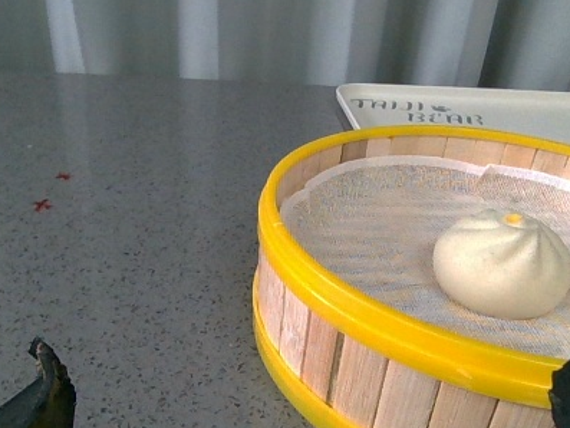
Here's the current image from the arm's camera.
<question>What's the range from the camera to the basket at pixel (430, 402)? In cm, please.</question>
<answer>The basket at pixel (430, 402) sits about 18.6 cm away.</answer>
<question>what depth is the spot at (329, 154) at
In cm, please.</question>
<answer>About 33.5 cm from the camera.</answer>
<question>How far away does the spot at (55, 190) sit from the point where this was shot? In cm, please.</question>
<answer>Roughly 40.3 cm from the viewpoint.</answer>
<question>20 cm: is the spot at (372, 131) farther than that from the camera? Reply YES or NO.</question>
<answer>YES</answer>
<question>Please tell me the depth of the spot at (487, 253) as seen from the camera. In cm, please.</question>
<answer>About 25.2 cm.</answer>
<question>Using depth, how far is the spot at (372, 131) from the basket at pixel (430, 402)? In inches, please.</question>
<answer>Roughly 7.9 in in a straight line.</answer>
